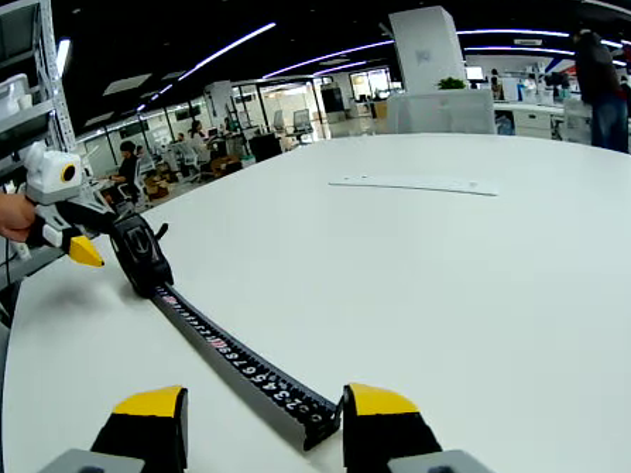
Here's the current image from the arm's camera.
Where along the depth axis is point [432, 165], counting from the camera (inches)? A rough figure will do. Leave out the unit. 21
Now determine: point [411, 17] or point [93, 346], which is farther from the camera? point [411, 17]
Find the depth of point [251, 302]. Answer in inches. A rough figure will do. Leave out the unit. 10
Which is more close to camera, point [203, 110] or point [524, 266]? point [524, 266]
